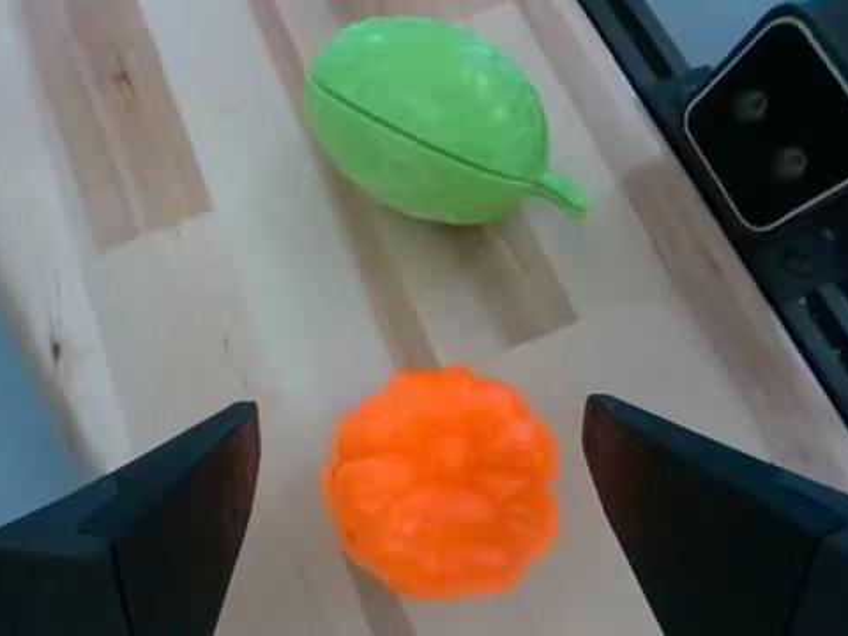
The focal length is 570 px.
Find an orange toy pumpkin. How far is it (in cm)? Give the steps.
Position in the image: (440, 477)
Edge pixels: (322, 487), (555, 480)
Span in the image = √((555 − 322)² + (487 − 480)²) = 233 px
Actual span ≈ 5.0 cm
Depth = focal length × actual span ÷ span in the image = 570 × 5.0 ÷ 233 = 12.2 cm
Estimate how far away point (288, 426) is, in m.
0.16
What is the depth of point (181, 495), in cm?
7.3
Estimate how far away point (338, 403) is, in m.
0.16
